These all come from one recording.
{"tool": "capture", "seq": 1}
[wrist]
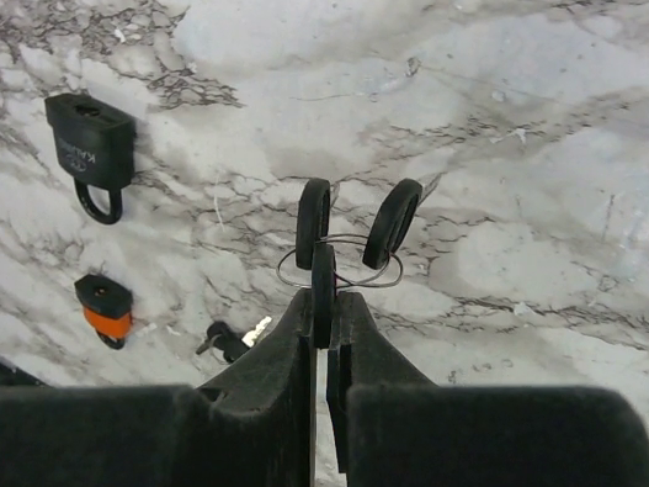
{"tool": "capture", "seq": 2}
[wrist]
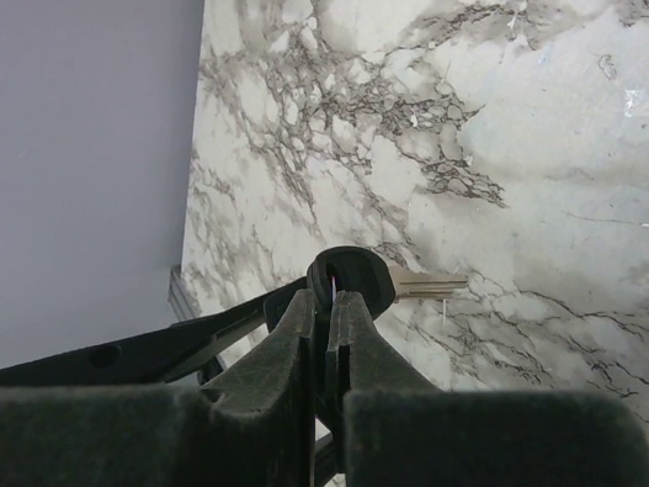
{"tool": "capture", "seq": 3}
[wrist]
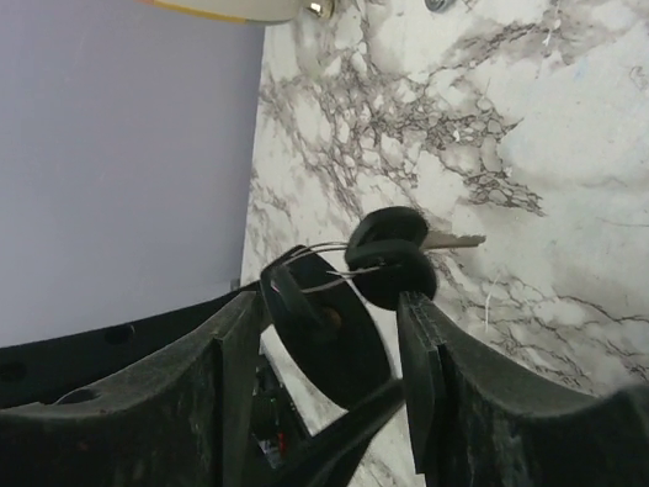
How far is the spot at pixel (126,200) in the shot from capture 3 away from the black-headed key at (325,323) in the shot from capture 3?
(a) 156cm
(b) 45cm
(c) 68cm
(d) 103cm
c
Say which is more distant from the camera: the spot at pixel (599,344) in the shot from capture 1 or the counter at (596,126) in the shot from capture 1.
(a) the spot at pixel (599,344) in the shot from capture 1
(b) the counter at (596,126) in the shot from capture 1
a
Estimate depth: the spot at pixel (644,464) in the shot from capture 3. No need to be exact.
3cm
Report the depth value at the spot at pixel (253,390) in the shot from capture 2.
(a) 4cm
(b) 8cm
b
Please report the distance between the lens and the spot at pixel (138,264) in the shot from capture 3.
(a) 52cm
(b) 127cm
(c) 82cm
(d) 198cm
c
